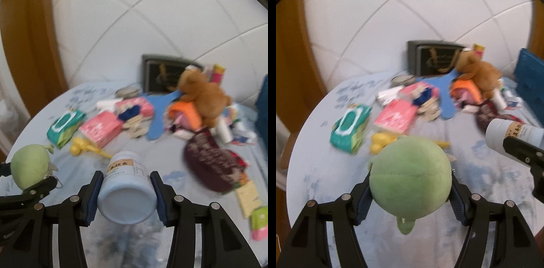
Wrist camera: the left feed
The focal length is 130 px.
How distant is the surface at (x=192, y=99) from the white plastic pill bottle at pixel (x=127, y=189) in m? about 0.380 m
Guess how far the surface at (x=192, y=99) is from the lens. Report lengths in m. about 0.372 m
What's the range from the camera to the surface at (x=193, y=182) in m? about 0.291 m
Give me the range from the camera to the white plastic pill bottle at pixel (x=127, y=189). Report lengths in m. about 0.078 m
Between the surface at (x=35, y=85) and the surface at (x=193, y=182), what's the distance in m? about 0.953 m
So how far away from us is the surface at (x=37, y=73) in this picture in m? about 0.536 m
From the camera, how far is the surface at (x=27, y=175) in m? about 0.096 m
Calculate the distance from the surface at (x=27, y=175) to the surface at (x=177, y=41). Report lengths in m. about 0.736 m
